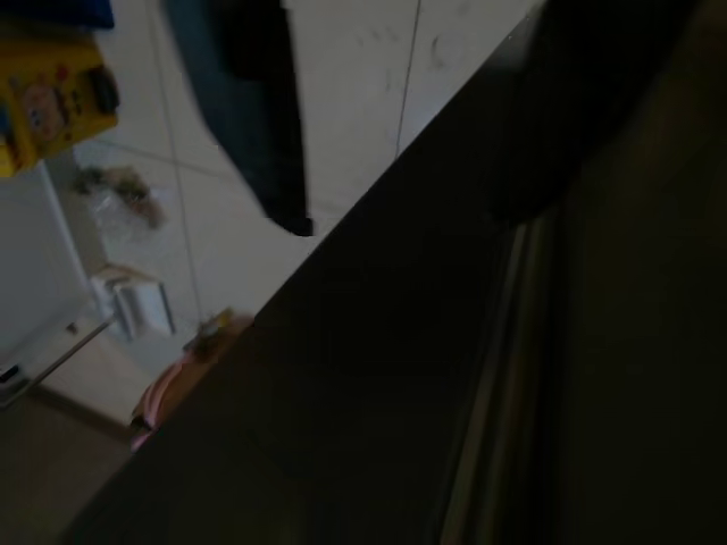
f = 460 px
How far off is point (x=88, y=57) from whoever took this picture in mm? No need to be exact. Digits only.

887

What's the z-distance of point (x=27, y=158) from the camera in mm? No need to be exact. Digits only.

895

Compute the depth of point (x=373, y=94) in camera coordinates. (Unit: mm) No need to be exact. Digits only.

786

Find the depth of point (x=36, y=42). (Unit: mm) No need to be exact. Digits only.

834

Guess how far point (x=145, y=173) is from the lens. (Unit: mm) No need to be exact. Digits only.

993

